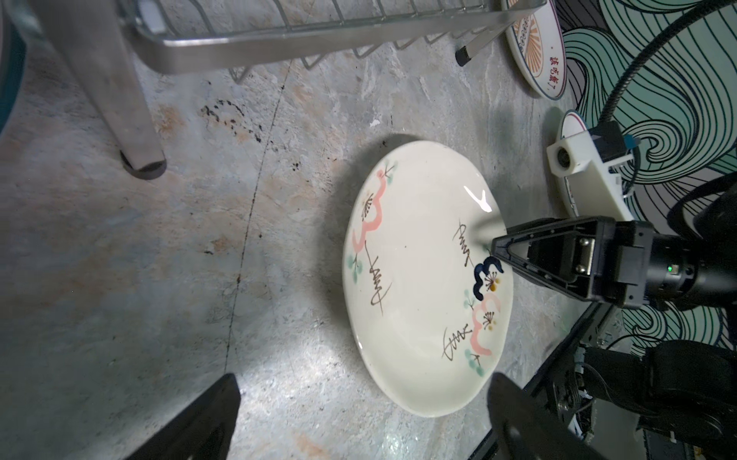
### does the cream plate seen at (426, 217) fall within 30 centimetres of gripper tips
yes

